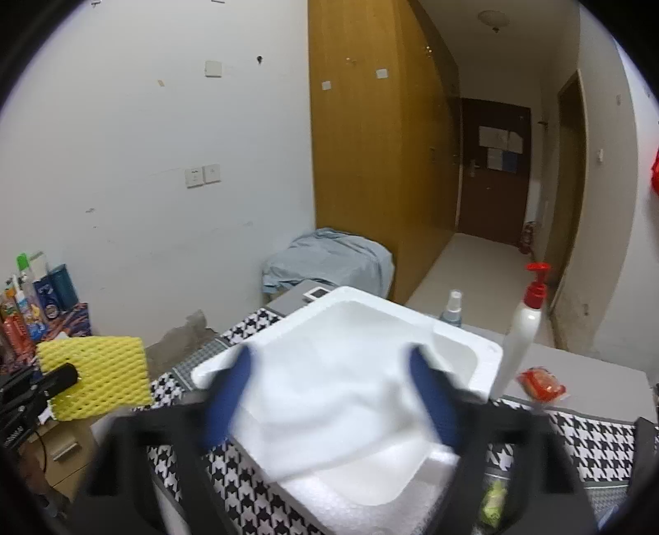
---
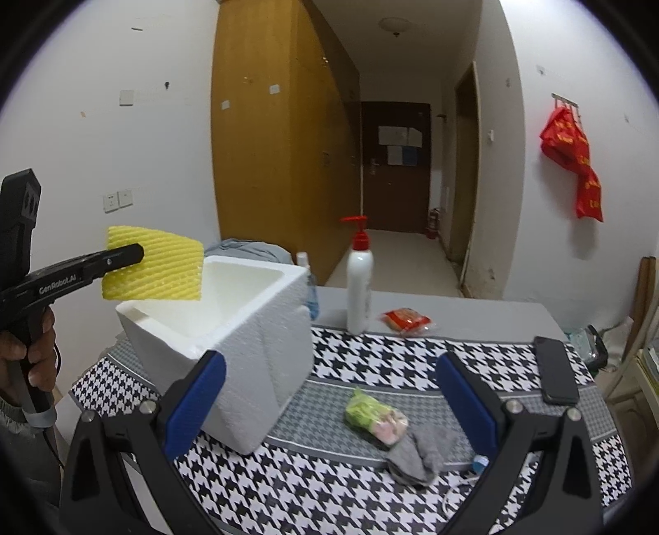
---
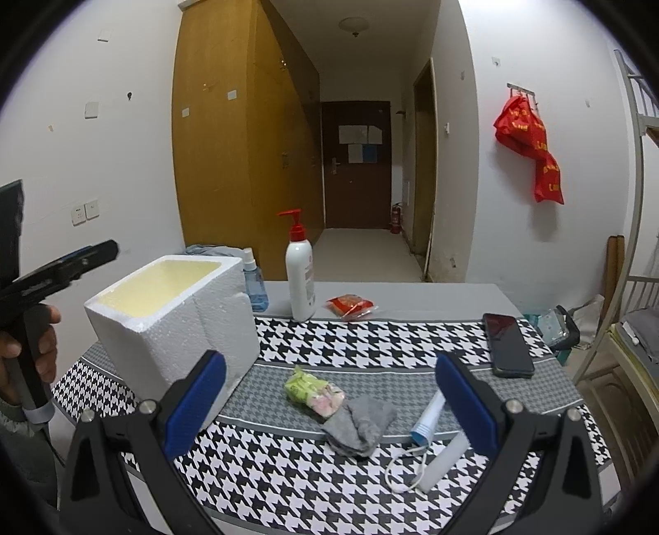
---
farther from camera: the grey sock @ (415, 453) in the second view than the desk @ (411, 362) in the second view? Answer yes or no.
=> no
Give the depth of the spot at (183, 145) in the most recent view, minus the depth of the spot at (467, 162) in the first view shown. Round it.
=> -5 ft
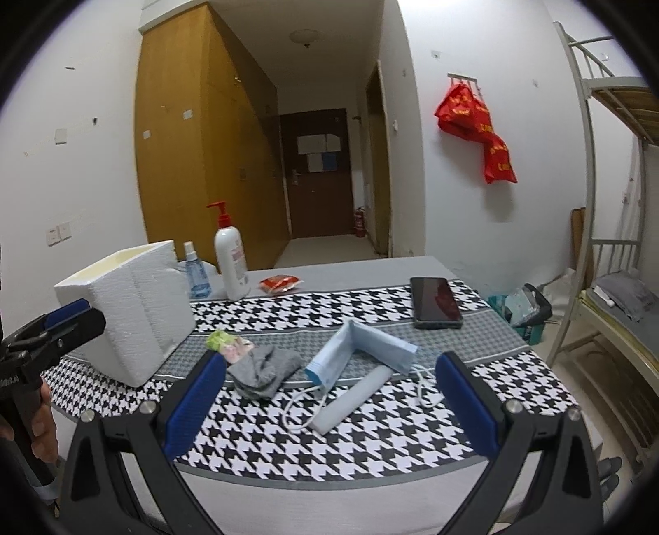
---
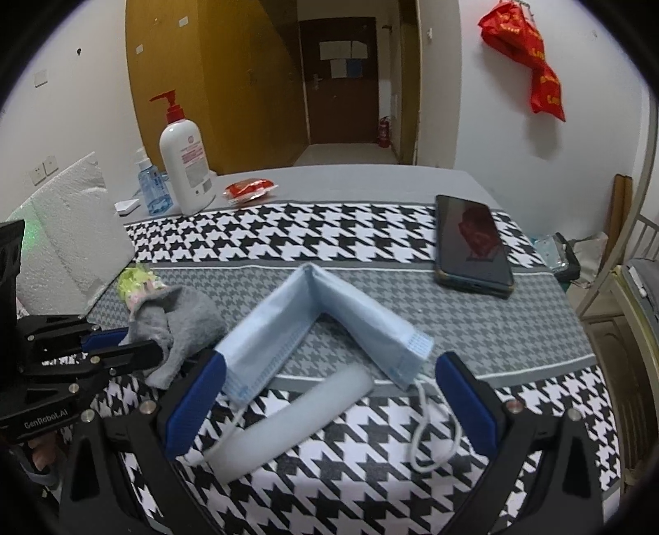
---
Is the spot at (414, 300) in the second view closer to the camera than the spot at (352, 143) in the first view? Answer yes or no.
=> yes
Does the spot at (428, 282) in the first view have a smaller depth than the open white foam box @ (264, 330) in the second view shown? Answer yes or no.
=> no
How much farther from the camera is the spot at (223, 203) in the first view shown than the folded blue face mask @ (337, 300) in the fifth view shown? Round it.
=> 3 ft
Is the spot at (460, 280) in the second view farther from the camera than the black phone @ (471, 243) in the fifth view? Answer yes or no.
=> yes
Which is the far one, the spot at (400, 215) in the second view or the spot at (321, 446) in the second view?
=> the spot at (400, 215) in the second view
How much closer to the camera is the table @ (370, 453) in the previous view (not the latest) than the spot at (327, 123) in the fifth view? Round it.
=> 10 ft
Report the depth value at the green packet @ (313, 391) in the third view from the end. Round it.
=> roughly 1 ft
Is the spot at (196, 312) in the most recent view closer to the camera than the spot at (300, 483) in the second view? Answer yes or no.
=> yes
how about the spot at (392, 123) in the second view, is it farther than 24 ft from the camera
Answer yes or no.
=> no
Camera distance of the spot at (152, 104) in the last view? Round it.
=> roughly 3 ft
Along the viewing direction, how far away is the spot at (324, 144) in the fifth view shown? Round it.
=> roughly 11 ft
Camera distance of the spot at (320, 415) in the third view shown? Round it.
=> roughly 1 ft
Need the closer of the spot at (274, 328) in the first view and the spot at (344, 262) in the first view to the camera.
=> the spot at (274, 328) in the first view
